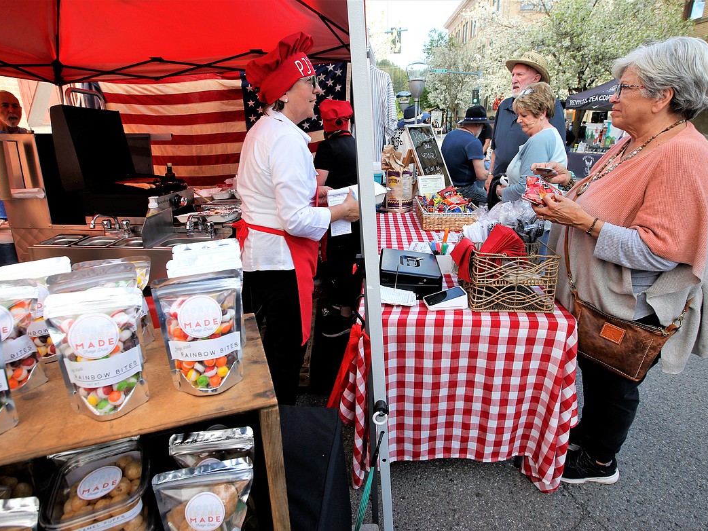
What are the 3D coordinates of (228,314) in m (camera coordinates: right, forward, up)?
(-0.27, 0.90, -0.11)

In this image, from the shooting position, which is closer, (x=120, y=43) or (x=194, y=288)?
(x=194, y=288)

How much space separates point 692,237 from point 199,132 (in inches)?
213

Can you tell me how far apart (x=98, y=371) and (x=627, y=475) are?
2.50 metres

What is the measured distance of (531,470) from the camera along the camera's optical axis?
203cm

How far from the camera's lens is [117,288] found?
0.88 m

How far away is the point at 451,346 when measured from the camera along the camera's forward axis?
1796 millimetres

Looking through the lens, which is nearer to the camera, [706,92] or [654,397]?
[706,92]

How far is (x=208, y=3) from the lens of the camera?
2.95 metres

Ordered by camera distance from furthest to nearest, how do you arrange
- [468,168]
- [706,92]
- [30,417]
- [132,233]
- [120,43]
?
[468,168] → [120,43] → [132,233] → [706,92] → [30,417]

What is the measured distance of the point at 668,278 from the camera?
161 cm

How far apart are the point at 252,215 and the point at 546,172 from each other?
173 cm

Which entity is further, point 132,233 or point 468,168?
point 468,168

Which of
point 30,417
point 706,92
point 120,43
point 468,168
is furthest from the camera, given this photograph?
point 468,168

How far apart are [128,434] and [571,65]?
18545mm

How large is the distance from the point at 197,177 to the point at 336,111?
296 cm

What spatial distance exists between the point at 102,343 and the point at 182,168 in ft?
17.7

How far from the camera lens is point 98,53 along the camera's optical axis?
381cm

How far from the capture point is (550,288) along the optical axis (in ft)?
5.75

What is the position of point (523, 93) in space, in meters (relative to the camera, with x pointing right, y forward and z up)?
(1.22, 2.86, 1.24)

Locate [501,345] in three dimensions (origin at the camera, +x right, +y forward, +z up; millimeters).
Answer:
(657, 1769, -355)

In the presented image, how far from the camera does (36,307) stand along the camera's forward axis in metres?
0.95

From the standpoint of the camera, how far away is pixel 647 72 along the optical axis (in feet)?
5.10
